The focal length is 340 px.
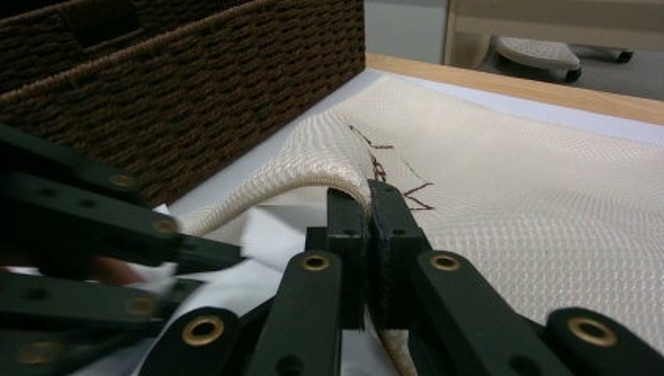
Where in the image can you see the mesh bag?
(501,195)

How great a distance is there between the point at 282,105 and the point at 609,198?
28.2cm

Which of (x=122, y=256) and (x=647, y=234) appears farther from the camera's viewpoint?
(x=647, y=234)

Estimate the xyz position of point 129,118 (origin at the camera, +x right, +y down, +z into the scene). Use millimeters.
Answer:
(-141, -50, 237)

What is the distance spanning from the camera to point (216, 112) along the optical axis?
0.288 metres

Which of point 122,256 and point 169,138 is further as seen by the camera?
point 169,138

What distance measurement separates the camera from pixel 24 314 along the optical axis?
81mm

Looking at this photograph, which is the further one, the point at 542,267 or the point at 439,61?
the point at 439,61

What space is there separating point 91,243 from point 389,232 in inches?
3.76

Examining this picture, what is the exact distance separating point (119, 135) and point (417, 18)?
1393 millimetres

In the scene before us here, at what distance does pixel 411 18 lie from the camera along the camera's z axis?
1381 mm

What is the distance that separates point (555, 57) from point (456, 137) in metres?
1.586

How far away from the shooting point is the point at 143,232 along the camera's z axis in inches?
4.22

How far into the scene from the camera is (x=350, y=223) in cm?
8.5

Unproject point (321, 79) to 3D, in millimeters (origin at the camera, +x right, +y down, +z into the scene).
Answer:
(-10, -122, 378)

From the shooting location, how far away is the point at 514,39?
1.653 meters

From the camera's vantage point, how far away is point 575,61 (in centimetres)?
144.9

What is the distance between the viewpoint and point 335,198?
0.098 m
